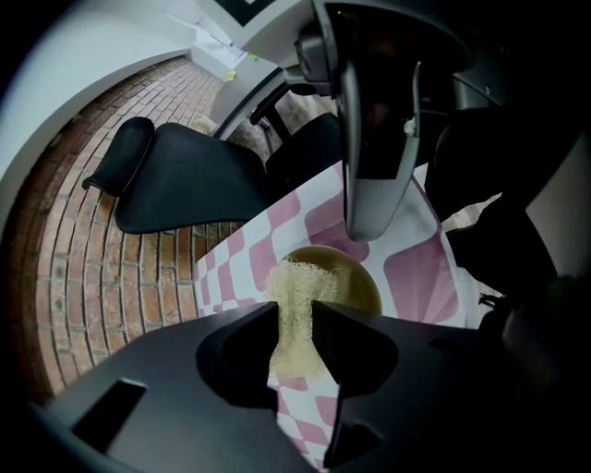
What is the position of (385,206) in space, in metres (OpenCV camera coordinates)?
(0.047, -0.017, 0.066)

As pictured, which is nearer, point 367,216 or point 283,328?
point 367,216

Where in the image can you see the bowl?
(346, 278)

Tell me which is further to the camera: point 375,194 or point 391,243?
point 391,243

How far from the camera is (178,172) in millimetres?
343

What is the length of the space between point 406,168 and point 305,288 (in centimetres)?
11.0

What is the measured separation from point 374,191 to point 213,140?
715 mm

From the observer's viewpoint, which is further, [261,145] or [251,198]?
[261,145]

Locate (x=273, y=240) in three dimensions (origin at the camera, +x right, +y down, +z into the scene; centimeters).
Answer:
(-4.1, 0.4, 22.9)

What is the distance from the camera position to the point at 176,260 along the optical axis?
0.392m

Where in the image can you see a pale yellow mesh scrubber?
(294, 295)

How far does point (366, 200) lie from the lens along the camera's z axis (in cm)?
6.6

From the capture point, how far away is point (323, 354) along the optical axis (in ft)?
0.259

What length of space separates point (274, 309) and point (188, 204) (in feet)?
1.378

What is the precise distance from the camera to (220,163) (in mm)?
468

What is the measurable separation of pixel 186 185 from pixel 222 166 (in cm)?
17.0

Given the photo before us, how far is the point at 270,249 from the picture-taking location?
0.761ft

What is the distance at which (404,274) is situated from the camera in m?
0.126

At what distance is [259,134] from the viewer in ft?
3.997
